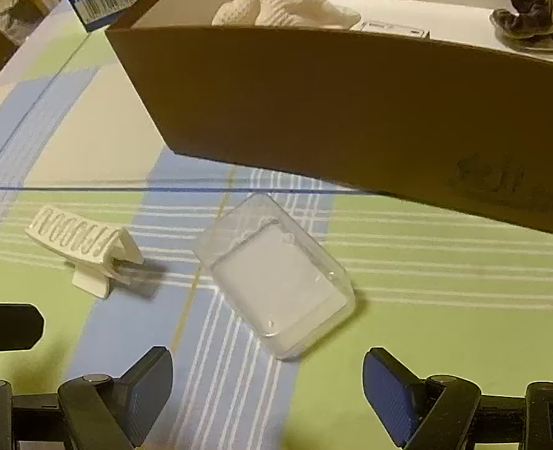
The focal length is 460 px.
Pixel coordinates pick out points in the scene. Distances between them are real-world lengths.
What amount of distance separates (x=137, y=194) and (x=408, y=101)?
8.46 inches

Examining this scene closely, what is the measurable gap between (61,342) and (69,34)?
18.01 inches

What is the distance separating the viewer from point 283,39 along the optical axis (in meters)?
0.217

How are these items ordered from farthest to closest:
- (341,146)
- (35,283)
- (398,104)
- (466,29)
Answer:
(466,29), (35,283), (341,146), (398,104)

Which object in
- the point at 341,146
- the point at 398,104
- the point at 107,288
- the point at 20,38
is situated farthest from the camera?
the point at 20,38

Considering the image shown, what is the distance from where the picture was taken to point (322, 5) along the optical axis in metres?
0.321

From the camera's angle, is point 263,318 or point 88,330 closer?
point 263,318

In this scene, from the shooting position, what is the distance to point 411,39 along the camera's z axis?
0.611 ft

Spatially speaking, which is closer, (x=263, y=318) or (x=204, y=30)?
(x=204, y=30)

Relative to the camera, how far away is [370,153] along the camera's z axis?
264mm

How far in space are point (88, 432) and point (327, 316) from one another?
192mm

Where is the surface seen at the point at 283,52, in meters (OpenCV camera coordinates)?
(0.004, -0.087, 0.225)

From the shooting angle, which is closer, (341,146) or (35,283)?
(341,146)

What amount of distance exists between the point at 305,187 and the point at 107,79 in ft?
0.912

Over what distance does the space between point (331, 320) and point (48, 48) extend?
54.1cm

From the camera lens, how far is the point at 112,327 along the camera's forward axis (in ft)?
0.916

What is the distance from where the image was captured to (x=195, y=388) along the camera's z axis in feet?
0.797

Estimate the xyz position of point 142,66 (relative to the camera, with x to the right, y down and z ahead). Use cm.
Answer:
(-8.5, -10.2, 27.9)

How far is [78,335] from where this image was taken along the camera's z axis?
281mm

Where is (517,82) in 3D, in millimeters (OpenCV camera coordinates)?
(105, -62, 177)

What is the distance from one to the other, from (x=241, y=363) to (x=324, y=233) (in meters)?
0.094

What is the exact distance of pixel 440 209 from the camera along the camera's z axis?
0.899 feet

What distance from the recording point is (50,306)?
30.0 centimetres
